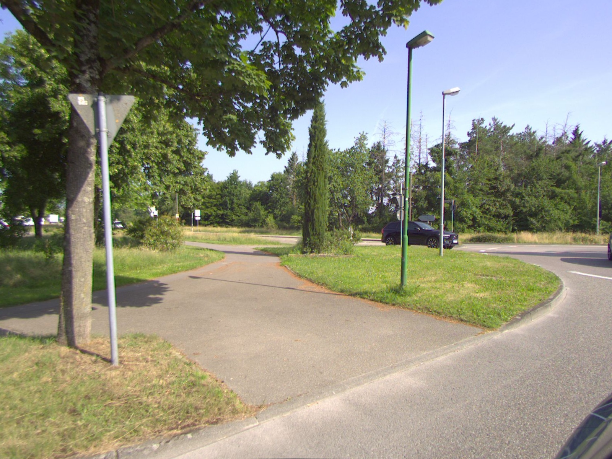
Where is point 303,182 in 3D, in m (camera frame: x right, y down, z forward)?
(-0.09, -1.96, 16.32)

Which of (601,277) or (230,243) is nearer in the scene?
(601,277)

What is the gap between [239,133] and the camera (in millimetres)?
5547

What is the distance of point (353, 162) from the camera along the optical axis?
156ft

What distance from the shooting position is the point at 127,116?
3.61 m

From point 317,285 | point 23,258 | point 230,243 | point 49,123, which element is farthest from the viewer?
point 230,243

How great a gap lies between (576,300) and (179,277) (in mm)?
9199

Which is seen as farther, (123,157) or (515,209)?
(515,209)

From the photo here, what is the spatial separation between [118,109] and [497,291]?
7004 mm

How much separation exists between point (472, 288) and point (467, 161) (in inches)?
2033

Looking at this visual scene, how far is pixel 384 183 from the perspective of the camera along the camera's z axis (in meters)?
60.5

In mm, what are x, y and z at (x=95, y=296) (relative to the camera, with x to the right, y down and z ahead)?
(-4278, 1309, 7628)

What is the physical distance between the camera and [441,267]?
10717 millimetres

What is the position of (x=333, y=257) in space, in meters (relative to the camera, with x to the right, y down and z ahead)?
(1.11, 1.09, 15.61)

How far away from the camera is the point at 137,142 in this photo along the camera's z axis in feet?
39.6

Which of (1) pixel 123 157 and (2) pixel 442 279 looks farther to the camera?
(1) pixel 123 157

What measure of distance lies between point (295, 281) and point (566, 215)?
45.3 meters

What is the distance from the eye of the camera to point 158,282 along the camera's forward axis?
9.53 metres

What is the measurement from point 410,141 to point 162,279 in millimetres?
6959

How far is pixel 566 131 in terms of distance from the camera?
61189mm

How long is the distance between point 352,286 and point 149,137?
8635 mm

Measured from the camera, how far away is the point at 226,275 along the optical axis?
10854mm

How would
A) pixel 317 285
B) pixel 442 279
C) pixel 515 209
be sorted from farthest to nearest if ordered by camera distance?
pixel 515 209 → pixel 317 285 → pixel 442 279
